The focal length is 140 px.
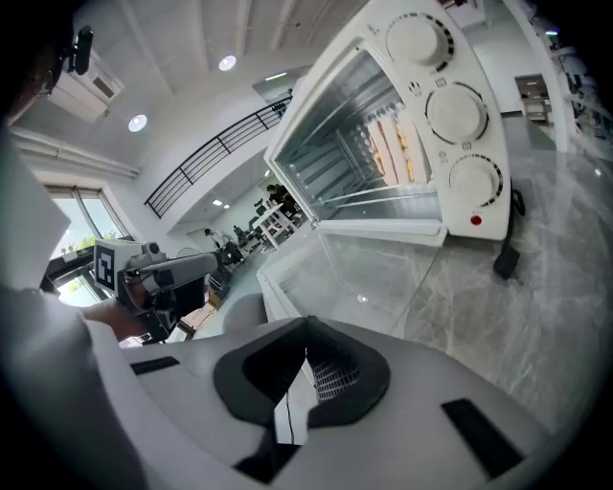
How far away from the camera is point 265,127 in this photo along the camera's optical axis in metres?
3.883

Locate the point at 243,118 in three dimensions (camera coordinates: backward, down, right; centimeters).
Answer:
(-349.9, -408.3, -204.9)

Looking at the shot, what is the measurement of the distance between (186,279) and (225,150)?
5157mm

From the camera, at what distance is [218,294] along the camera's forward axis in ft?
10.193

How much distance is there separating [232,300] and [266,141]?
4665 mm

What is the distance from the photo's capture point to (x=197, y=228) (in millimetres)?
4759

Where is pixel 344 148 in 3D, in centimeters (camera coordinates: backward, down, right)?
(-42.4, -32.5, 12.2)

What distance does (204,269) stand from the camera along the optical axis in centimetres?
14.7

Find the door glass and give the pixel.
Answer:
(374, 278)

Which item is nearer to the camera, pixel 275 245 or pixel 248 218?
pixel 275 245

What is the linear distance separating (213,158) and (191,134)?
1.122 metres

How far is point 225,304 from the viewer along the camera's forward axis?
265.9cm

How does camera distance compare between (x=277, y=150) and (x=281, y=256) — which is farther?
(x=281, y=256)

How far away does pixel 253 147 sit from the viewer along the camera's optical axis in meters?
3.869

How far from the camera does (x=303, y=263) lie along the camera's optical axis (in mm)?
378

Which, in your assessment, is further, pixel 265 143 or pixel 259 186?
pixel 259 186

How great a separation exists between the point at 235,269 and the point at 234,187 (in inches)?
124.45

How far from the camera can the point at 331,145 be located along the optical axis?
0.404m
